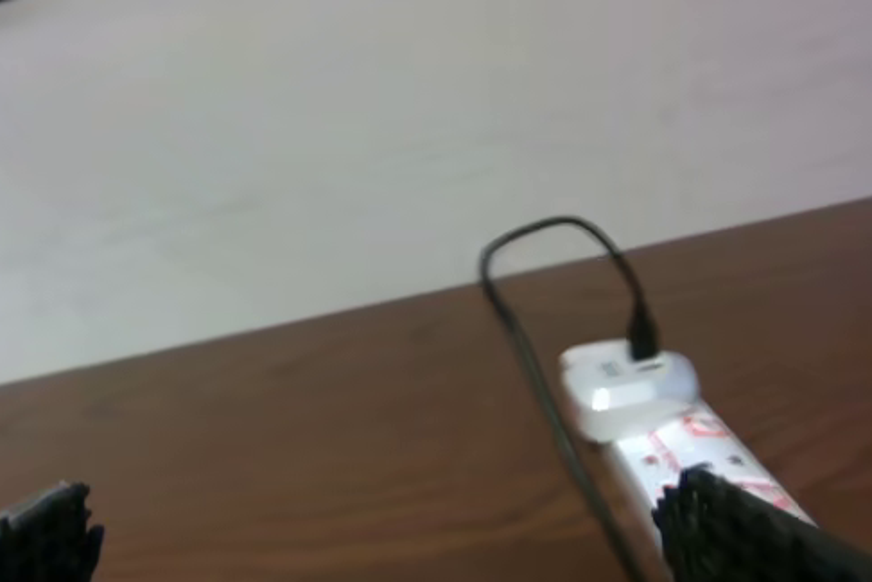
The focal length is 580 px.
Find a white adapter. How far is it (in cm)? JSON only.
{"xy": [628, 394], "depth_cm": 32.6}
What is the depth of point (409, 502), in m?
0.36
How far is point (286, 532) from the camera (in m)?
0.37
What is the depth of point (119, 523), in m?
0.42
